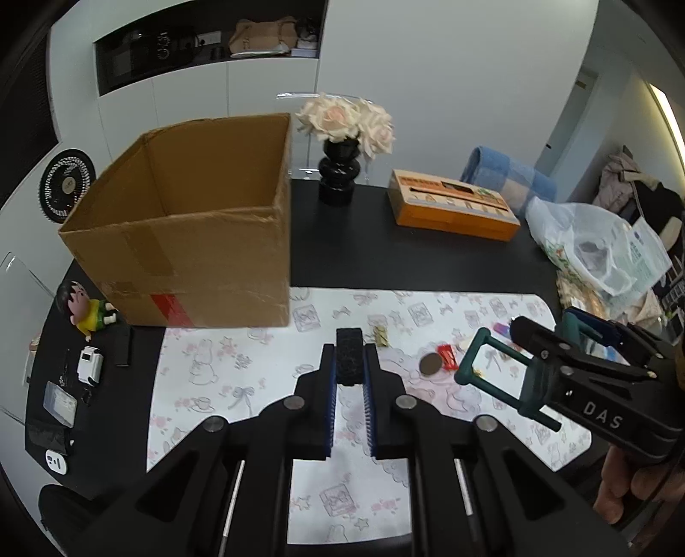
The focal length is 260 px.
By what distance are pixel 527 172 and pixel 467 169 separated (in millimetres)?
255

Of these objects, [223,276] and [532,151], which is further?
[532,151]

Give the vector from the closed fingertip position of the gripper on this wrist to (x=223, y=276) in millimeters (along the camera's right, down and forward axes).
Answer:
(-139, -42, 139)

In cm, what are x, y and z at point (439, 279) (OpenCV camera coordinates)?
(17.5, -0.8, 49.4)

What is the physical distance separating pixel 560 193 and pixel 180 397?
327.4 centimetres

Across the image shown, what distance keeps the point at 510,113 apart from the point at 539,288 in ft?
3.879

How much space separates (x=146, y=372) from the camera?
0.297m

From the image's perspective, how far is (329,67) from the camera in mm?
886

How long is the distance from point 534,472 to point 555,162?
344.3cm

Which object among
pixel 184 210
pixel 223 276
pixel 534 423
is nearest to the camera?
pixel 223 276

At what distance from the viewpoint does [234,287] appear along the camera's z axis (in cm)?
28.8

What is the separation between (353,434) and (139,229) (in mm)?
347

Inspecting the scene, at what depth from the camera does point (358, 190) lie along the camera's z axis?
0.629 metres

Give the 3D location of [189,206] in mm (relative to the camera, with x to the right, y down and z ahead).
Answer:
(-338, -162, 466)

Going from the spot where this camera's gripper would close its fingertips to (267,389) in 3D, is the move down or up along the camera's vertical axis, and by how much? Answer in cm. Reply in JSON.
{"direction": "down", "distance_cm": 11.0}

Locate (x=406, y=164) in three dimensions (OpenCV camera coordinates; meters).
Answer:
(0.326, -0.666, 1.355)

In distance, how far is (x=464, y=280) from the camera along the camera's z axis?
0.504 meters

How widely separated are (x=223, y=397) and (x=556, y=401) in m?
0.362

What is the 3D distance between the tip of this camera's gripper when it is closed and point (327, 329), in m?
0.270

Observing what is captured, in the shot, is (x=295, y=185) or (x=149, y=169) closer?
(x=149, y=169)

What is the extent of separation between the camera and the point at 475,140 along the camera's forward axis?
1.219 meters

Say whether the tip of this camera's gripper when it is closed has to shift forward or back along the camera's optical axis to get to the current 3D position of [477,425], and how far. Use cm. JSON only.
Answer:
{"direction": "back", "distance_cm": 7.0}

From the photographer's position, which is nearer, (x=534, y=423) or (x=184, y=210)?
(x=534, y=423)

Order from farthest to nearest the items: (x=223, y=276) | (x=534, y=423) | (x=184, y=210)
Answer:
(x=184, y=210)
(x=534, y=423)
(x=223, y=276)

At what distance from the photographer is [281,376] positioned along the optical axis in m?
0.341

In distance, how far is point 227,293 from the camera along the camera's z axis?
29.6 cm

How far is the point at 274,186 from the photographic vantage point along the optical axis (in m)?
0.474
